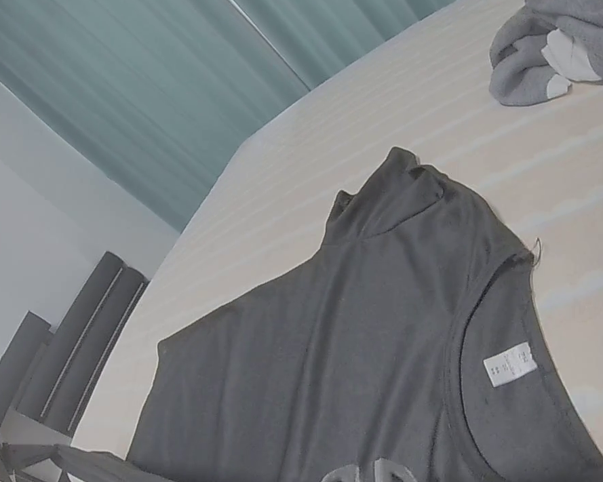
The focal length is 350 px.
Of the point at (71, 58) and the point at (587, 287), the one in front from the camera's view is the point at (587, 287).
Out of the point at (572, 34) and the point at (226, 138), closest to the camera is the point at (572, 34).
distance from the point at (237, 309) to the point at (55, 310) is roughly 2.2 metres
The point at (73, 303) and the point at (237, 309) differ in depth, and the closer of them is the point at (237, 309).
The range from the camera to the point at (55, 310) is 2.0 metres.
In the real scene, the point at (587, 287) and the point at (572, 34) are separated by 0.3 metres, point to point.
